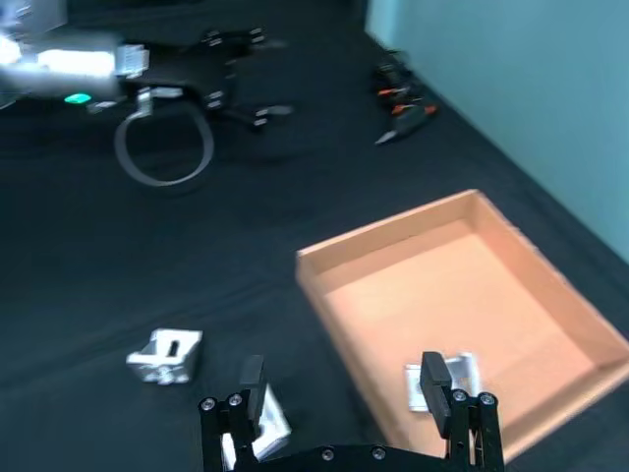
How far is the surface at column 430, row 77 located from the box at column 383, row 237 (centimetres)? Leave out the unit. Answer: 75.3
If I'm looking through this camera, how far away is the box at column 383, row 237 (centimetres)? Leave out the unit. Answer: 37.2
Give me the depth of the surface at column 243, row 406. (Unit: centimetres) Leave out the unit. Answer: 13.3
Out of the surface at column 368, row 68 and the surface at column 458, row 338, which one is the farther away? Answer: surface at column 368, row 68
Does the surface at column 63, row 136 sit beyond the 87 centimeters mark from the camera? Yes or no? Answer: no
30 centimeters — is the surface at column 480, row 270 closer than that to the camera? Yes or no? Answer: no
